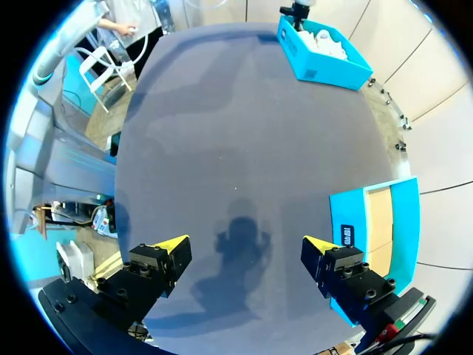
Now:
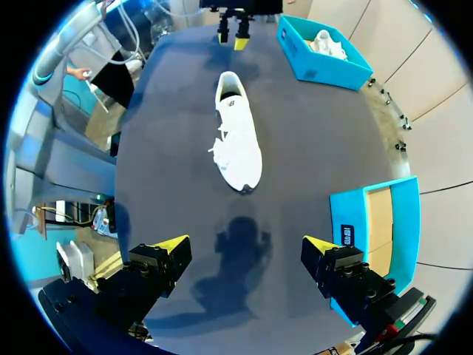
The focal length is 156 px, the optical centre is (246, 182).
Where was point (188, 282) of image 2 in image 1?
[188, 282]
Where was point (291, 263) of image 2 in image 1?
[291, 263]
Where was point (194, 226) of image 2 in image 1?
[193, 227]
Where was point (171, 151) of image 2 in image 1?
[171, 151]
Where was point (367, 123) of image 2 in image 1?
[367, 123]
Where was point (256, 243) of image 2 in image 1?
[256, 243]
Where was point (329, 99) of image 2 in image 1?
[329, 99]
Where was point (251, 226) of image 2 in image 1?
[251, 226]
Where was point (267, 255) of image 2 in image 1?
[267, 255]
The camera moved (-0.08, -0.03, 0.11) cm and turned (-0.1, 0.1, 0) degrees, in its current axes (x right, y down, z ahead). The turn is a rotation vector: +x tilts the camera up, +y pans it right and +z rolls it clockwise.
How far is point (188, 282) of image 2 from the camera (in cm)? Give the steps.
Same point in image 1: (188, 282)
Lens distortion: too large to triangulate
Depth by eye ≈ 33.4 cm
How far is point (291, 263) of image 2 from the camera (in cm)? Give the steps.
Same point in image 1: (291, 263)
Lens distortion: too large to triangulate
Depth by eye ≈ 35.2 cm
